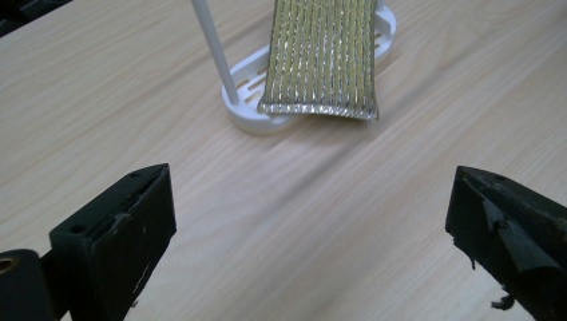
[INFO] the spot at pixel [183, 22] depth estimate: 0.315 m
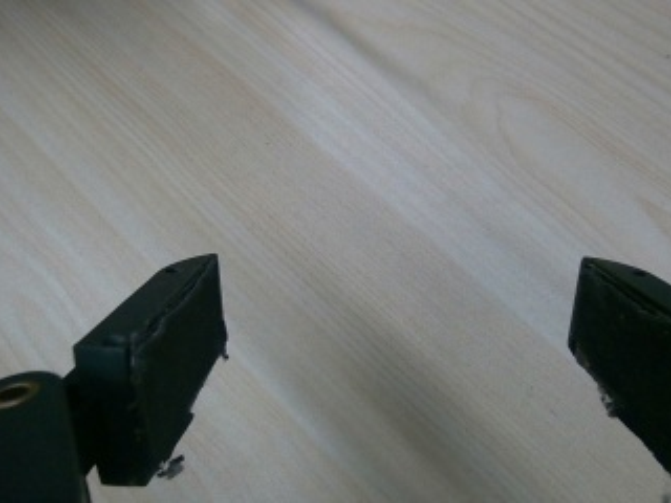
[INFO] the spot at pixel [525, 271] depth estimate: 0.168 m
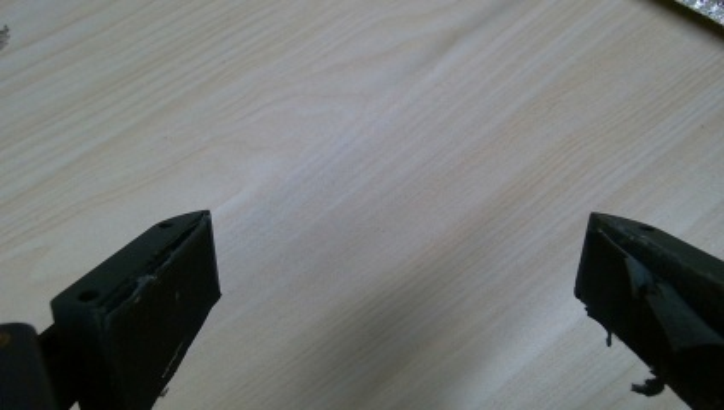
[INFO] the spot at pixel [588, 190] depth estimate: 0.155 m
